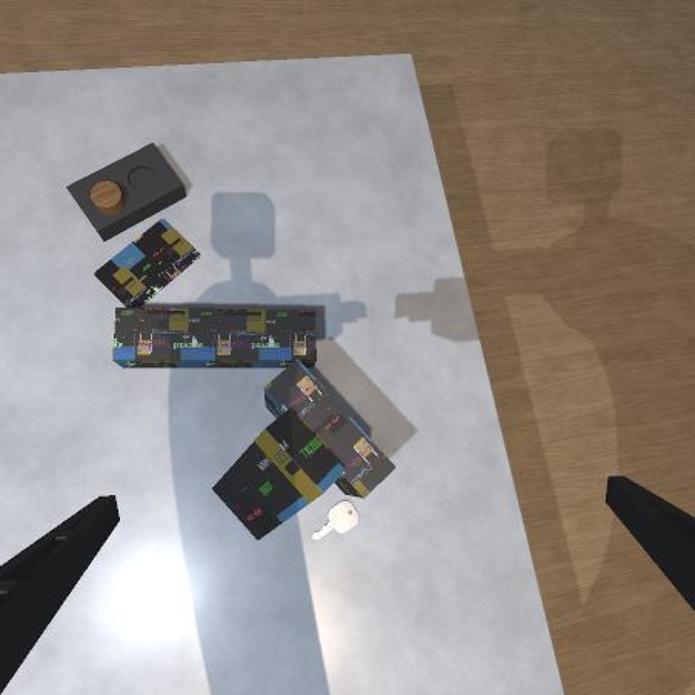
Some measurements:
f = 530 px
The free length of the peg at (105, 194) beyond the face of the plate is 1.4 cm.
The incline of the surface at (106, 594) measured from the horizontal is 0°.
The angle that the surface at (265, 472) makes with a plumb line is 29°.
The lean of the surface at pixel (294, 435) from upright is 61°.
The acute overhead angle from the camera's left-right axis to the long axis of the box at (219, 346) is 2°.
